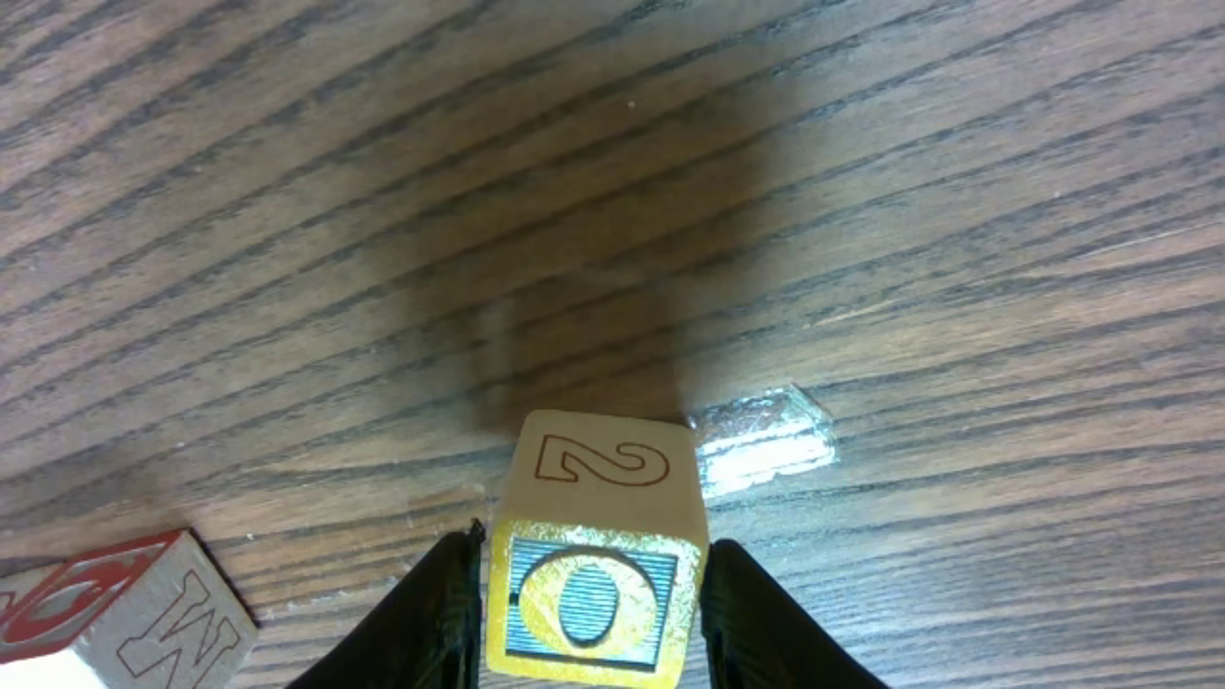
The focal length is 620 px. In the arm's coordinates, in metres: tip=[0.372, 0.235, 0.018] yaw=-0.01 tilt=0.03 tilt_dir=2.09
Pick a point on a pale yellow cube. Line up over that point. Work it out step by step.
Pale yellow cube: at (598, 517)
Going straight down, the gripper lands at: (605, 569)
Offset right in the picture ≈ -0.001 m
Offset up in the picture ≈ 0.011 m
Picture right, in the arm's axes = (cos(yaw), sin(yaw)) = (cos(-0.01), sin(-0.01)) = (1.000, -0.010)
Picture up, in the arm's axes = (-sin(yaw), cos(yaw)) = (0.010, 1.000)
Move = offset right × picture right + offset up × picture up = -0.001 × (1.000, -0.010) + 0.011 × (0.010, 1.000) = (-0.001, 0.011) m
Target = tip + move = (0.372, 0.235) + (-0.001, 0.011) = (0.371, 0.246) m
Length of the move = √((-0.001)² + 0.011²) = 0.011 m
Lined up before moving (within 0.02 m)? 0.011 < 0.02, so yes
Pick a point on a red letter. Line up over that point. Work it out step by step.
Red letter: at (79, 592)
Going straight down, the gripper lands at: (605, 569)
Offset right in the picture ≈ -0.099 m
Offset up in the picture ≈ -0.020 m
Picture right, in the arm's axes = (cos(yaw), sin(yaw)) = (cos(-0.01), sin(-0.01)) = (1.000, -0.010)
Picture up, in the arm's axes = (-sin(yaw), cos(yaw)) = (0.010, 1.000)
Move = offset right × picture right + offset up × picture up = -0.099 × (1.000, -0.010) + (-0.020) × (0.010, 1.000) = (-0.099, -0.019) m
Target = tip + move = (0.372, 0.235) + (-0.099, -0.019) = (0.273, 0.216) m
Length of the move = √((-0.099)² + (-0.019)²) = 0.101 m
Lined up before moving (within 0.02 m)? 0.101 ≥ 0.02, so no
